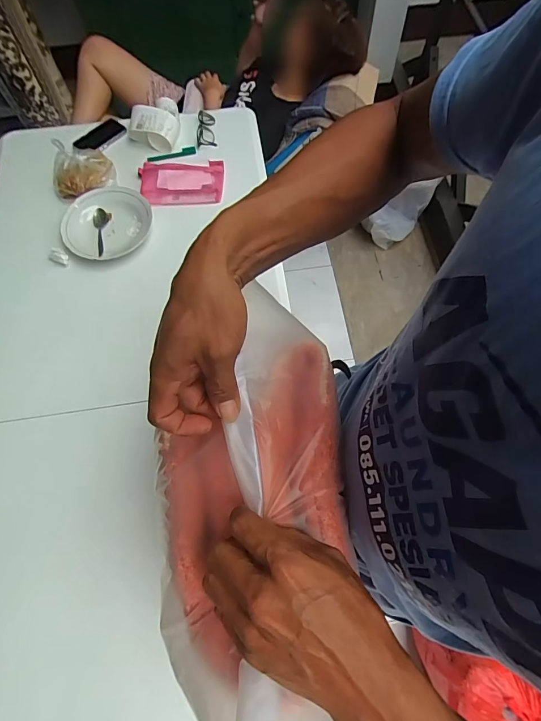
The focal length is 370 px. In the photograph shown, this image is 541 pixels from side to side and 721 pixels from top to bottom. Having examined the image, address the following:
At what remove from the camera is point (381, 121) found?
0.362 meters

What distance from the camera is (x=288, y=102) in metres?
1.372

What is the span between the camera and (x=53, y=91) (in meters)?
2.128

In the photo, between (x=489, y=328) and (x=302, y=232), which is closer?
(x=489, y=328)

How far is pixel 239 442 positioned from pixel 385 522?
13.7 cm

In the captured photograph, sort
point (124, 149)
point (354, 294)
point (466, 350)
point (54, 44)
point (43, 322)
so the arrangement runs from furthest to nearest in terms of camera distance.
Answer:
point (54, 44) > point (354, 294) > point (124, 149) > point (43, 322) > point (466, 350)

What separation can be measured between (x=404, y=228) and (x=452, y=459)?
182.5cm

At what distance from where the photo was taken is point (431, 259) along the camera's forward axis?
185.3 centimetres

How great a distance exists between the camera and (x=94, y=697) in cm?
64.4

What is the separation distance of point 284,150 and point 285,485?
131.1cm

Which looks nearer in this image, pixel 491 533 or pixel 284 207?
pixel 491 533

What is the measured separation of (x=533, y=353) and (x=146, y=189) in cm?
107.7

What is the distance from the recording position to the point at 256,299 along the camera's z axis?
0.375 meters

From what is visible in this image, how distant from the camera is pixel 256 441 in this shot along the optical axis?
0.314 meters

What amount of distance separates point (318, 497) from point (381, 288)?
1624 mm

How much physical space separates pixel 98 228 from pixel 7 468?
2.024 feet

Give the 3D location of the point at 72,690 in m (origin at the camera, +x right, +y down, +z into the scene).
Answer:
(-0.357, 0.599, 0.642)

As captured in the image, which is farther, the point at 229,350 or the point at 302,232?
the point at 302,232

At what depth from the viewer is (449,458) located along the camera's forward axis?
0.738ft

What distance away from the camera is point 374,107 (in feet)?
1.203

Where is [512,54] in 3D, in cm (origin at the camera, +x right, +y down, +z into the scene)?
(15.4, -19.4, 24.4)

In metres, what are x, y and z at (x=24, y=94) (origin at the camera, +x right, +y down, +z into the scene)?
(-1.265, -1.360, 2.054)

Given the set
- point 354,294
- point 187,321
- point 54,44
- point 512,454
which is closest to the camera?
point 512,454
